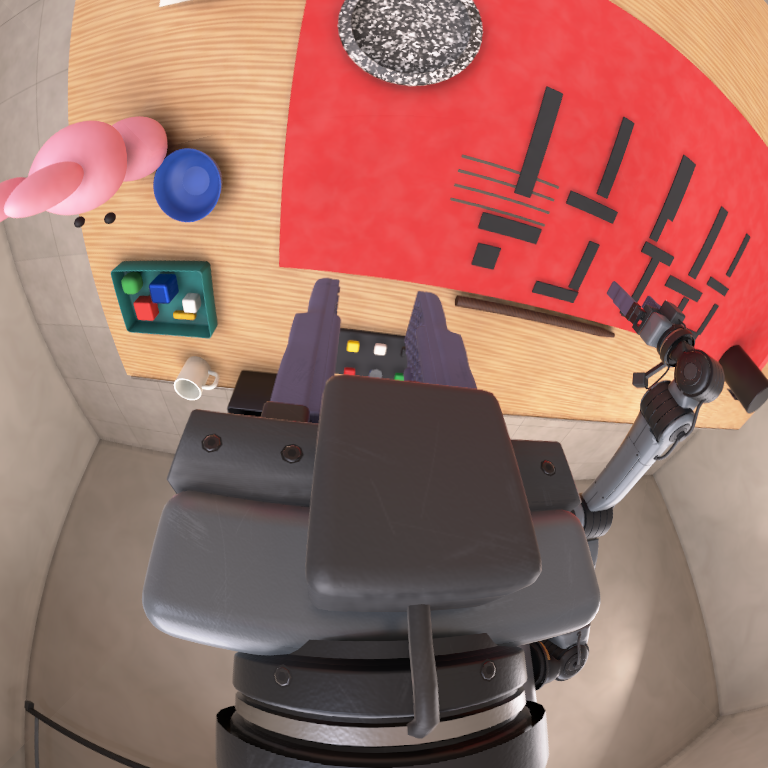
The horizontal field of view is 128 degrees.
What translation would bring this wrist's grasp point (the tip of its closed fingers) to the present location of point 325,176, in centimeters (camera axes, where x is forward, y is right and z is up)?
(35.6, -9.6, 32.4)

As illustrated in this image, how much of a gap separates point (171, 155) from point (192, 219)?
130 millimetres

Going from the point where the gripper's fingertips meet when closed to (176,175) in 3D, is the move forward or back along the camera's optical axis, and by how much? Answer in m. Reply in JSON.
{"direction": "forward", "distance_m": 0.312}

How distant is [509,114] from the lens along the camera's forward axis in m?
0.426

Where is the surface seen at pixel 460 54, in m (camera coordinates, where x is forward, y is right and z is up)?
(0.352, 0.121, 0.519)

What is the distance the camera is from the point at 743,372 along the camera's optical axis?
715 mm

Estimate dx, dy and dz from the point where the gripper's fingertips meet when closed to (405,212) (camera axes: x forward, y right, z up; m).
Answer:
(0.410, 0.043, 0.275)

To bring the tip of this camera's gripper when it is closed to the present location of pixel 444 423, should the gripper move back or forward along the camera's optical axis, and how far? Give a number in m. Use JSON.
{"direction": "back", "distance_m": 0.102}

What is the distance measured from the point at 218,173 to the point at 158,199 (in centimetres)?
13.5

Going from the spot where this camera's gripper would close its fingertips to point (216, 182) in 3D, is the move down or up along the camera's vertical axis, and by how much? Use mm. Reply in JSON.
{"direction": "up", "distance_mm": 327}

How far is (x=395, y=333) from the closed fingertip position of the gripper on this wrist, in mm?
618

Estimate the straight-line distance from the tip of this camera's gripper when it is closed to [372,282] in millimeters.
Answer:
547

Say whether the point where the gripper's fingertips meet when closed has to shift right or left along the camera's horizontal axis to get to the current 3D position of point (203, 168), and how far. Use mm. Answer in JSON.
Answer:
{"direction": "left", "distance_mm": 320}

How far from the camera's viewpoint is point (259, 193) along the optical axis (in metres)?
0.527

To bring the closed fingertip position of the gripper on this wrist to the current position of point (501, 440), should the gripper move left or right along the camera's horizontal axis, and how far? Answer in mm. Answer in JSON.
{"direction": "right", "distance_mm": 23}

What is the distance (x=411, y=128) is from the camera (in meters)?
0.454

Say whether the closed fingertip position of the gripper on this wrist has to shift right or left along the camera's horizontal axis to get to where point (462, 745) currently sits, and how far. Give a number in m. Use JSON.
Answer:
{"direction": "right", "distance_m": 0.016}

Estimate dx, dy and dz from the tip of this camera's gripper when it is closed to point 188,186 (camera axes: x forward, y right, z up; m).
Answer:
(0.336, -0.359, 0.333)

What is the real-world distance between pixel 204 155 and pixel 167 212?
0.133m

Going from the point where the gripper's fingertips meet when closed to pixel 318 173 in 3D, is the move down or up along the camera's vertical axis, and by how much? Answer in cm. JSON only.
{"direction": "up", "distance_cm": 32.8}
